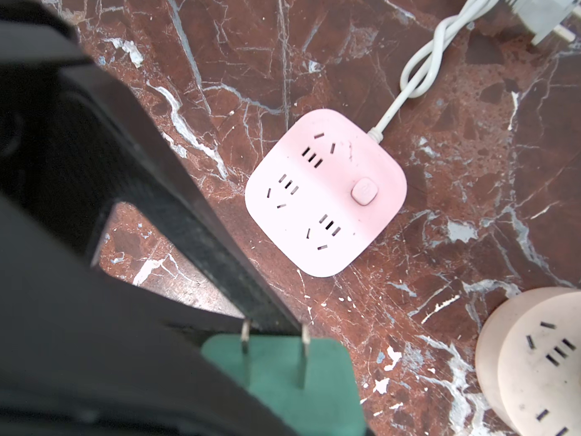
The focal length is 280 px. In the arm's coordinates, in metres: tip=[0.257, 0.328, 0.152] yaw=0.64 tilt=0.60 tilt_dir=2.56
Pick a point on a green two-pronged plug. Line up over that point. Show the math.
Green two-pronged plug: at (296, 372)
Going straight down, the gripper lands at: (304, 330)
Gap right in the picture ≈ 0.014 m (as if seen from straight overhead; perspective puts the point's pixel left of the landing spot)
Gap up in the picture ≈ 0.020 m (as if seen from straight overhead; perspective puts the point's pixel below the landing spot)
Picture right, in the arm's axes = (cos(yaw), sin(yaw)) = (cos(0.64), sin(0.64)) = (0.802, 0.597)
Picture up, in the arm's axes = (-sin(yaw), cos(yaw)) = (-0.597, 0.802)
Move = gap right · picture right + gap up · picture up = 0.014 · (0.802, 0.597) + 0.020 · (-0.597, 0.802) = (-0.001, 0.024) m
New position = tip + move = (0.257, 0.328) + (-0.001, 0.024) = (0.256, 0.352) m
Distance to move = √((-0.001)² + 0.024²) = 0.024 m
Lined up before moving (within 0.02 m)? 0.024 ≥ 0.02, so no
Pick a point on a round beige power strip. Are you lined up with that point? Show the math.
Round beige power strip: at (551, 370)
Going straight down, the gripper lands at: (304, 330)
Gap right in the picture ≈ 0.152 m
Gap up in the picture ≈ -0.012 m
Picture right, in the arm's axes = (cos(yaw), sin(yaw)) = (cos(0.64), sin(0.64)) = (0.802, 0.597)
Picture up, in the arm's axes = (-sin(yaw), cos(yaw)) = (-0.597, 0.802)
Move = gap right · picture right + gap up · picture up = 0.152 · (0.802, 0.597) + (-0.012) · (-0.597, 0.802) = (0.129, 0.081) m
New position = tip + move = (0.257, 0.328) + (0.129, 0.081) = (0.386, 0.409) m
Distance to move = √(0.129² + 0.081²) = 0.152 m
Lined up (within 0.02 m)? 0.152 ≥ 0.02, so no
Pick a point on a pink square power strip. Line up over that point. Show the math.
Pink square power strip: at (326, 185)
Going straight down, the gripper lands at: (304, 330)
Gap right in the picture ≈ 0.021 m
Gap up in the picture ≈ 0.103 m
Picture right, in the arm's axes = (cos(yaw), sin(yaw)) = (cos(0.64), sin(0.64)) = (0.802, 0.597)
Picture up, in the arm's axes = (-sin(yaw), cos(yaw)) = (-0.597, 0.802)
Move = gap right · picture right + gap up · picture up = 0.021 · (0.802, 0.597) + 0.103 · (-0.597, 0.802) = (-0.045, 0.095) m
New position = tip + move = (0.257, 0.328) + (-0.045, 0.095) = (0.212, 0.423) m
Distance to move = √((-0.045)² + 0.095²) = 0.105 m
Lined up before moving (within 0.02 m)? 0.105 ≥ 0.02, so no
